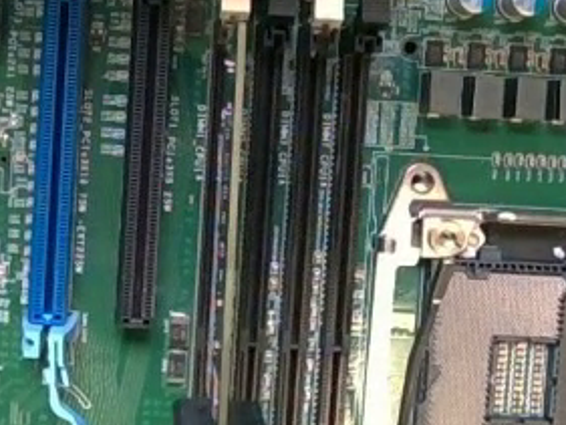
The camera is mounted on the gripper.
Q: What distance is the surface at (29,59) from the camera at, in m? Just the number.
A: 0.181
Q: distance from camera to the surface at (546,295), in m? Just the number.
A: 0.209
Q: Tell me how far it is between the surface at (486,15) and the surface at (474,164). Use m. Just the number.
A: 0.036
